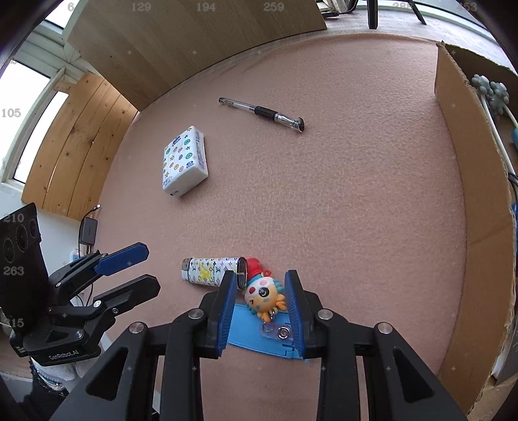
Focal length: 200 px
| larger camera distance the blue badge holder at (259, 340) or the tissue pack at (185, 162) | the tissue pack |
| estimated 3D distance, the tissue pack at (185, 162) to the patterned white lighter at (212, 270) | 0.116 m |
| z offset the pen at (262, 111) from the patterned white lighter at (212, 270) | 0.036 m |
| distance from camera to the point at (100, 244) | 0.345 m |
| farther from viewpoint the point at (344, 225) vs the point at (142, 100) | the point at (142, 100) |
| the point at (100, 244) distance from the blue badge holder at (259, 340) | 0.420 m |
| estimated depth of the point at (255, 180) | 0.175 m |
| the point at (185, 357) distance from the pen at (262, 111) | 0.208 m |
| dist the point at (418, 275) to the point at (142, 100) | 0.662 m |
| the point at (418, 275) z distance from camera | 0.096 m |
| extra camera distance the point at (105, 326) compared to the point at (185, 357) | 0.032 m |
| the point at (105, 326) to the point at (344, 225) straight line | 0.177 m |
